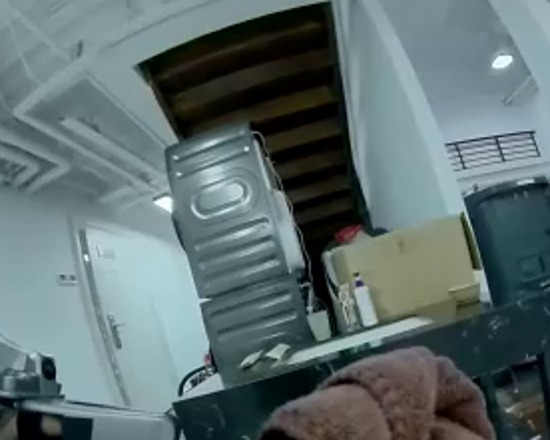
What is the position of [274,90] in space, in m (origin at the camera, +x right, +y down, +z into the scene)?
(-0.026, -0.986, 2.371)

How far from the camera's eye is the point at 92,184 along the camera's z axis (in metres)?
3.064

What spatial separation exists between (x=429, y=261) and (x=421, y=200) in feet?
2.135

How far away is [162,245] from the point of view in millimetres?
4194

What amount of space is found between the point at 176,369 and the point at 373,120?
11.122 feet

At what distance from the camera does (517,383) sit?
1.015m

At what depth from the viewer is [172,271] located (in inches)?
164.87

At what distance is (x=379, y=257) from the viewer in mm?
1138

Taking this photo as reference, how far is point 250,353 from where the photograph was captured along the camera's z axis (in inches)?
53.74

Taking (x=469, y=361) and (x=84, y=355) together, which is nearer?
(x=469, y=361)

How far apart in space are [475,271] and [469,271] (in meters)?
0.148

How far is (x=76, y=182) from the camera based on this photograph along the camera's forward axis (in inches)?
114.77

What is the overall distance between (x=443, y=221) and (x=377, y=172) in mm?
1420

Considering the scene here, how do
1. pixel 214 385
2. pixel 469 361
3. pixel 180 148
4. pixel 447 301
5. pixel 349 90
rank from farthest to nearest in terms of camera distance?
1. pixel 349 90
2. pixel 180 148
3. pixel 447 301
4. pixel 214 385
5. pixel 469 361

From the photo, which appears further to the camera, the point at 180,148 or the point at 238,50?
the point at 238,50

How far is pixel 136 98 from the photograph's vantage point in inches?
84.50

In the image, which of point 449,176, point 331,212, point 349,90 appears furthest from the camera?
point 331,212

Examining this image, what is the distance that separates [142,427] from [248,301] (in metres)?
1.291

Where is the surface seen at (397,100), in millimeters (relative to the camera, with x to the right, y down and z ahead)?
(660, -710, 1667)

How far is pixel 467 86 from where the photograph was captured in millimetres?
5087

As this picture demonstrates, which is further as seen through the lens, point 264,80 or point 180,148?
point 264,80

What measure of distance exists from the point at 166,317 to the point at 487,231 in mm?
3577

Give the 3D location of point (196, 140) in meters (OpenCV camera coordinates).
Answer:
(-0.419, -0.431, 1.688)
